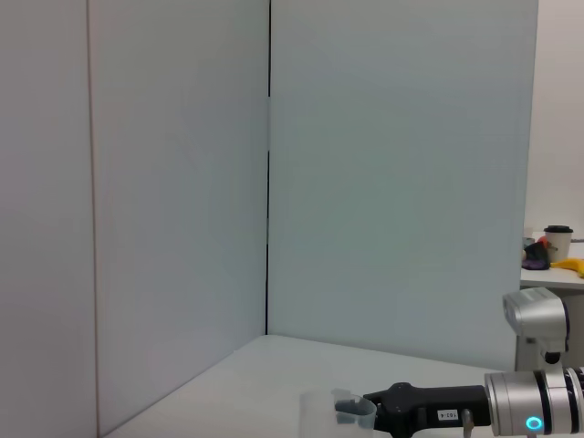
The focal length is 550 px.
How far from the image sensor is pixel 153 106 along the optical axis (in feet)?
2.119

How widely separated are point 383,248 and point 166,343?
36.3 centimetres

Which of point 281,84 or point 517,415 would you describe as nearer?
point 517,415

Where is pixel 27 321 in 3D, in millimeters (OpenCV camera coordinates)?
(-231, 90, 504)

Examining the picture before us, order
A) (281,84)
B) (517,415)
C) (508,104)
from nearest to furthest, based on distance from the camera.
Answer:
(517,415) < (508,104) < (281,84)

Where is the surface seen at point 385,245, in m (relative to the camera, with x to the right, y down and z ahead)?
(0.155, 0.038, 0.864)

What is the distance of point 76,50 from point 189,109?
192 millimetres

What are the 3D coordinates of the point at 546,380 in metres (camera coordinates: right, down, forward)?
(0.226, 0.138, 0.488)

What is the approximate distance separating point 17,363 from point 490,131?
25.77 inches

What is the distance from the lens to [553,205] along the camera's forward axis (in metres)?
2.235

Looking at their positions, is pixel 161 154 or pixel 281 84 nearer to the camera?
pixel 161 154

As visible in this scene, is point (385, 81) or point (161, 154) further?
point (385, 81)

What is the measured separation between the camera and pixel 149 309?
661 mm

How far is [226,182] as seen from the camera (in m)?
0.807

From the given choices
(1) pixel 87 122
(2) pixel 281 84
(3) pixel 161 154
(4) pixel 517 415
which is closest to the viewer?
(4) pixel 517 415

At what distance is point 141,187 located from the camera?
0.635 metres

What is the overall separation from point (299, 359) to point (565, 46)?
6.255 ft

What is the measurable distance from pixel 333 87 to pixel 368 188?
0.168 metres

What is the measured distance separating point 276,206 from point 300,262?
0.335ft

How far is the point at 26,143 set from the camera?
491 mm

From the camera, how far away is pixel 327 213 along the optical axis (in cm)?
89.6

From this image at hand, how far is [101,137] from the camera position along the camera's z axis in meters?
0.574

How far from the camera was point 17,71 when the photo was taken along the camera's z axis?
47.9 centimetres
